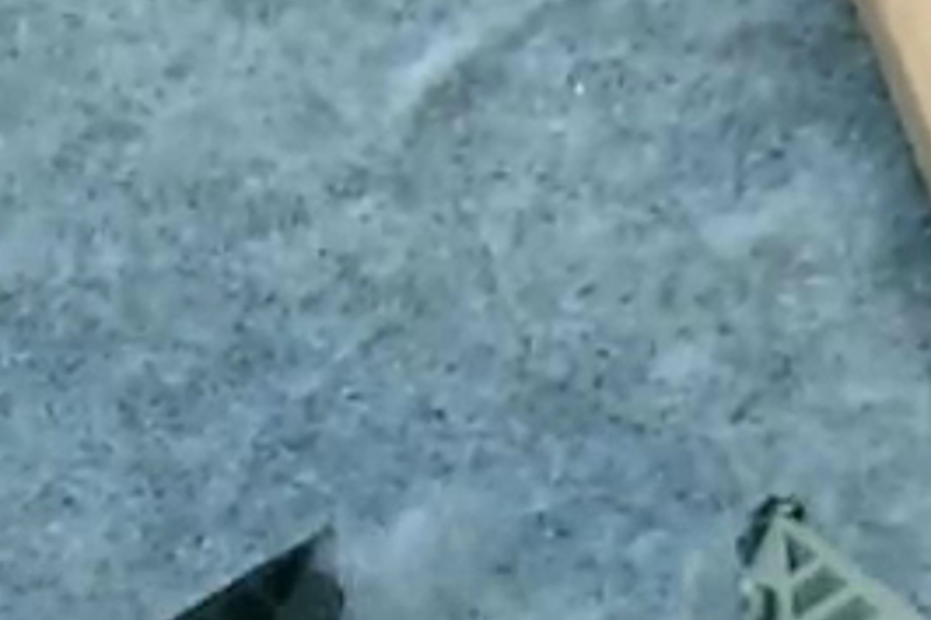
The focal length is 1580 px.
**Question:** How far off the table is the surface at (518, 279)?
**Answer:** Approx. 0.0 cm

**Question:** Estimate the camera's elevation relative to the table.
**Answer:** Approx. 12.9 cm

